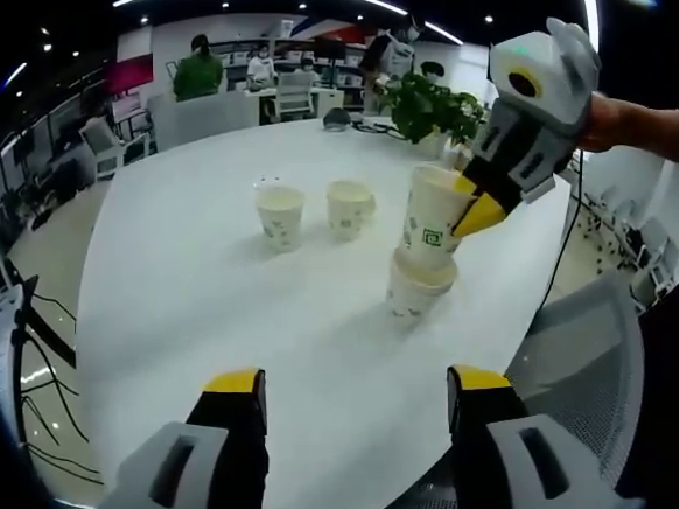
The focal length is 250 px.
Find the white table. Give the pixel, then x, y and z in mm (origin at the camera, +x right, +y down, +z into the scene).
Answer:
(186, 291), at (-232, 54, 317)

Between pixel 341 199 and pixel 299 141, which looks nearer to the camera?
pixel 341 199

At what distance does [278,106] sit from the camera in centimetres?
233.5

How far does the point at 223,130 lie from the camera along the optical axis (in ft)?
2.923

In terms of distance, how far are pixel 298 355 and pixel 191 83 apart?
2.244 m

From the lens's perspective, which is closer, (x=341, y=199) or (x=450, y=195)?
(x=450, y=195)

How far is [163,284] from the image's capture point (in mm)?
321

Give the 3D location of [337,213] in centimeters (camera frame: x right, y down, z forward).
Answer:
(-0.3, -6.7, 39.6)

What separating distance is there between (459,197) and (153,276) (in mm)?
447

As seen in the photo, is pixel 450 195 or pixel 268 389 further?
pixel 268 389

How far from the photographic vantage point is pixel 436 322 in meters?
0.312

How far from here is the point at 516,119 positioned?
5.82 inches

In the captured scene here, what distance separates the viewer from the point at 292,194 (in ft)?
1.230

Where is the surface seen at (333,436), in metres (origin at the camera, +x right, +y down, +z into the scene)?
(-0.010, 0.184, 0.202)

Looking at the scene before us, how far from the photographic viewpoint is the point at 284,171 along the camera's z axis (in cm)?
62.9

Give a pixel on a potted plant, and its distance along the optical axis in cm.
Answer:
(433, 104), 66.3 cm

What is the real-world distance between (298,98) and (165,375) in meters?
2.928

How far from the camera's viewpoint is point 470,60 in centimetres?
332.5

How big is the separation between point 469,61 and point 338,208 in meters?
5.561

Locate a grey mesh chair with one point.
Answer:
(582, 362)
